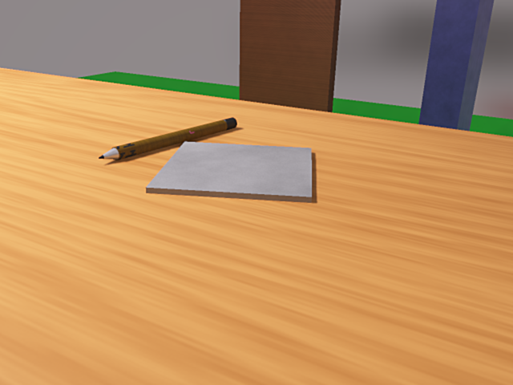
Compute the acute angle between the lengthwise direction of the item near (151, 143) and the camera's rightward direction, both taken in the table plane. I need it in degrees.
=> 51°
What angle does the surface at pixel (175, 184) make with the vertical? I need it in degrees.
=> 90°
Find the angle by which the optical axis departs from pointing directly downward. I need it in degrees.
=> 68°
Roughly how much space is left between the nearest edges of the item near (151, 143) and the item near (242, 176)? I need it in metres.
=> 0.005 m
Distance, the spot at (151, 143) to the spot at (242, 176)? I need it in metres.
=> 0.094 m
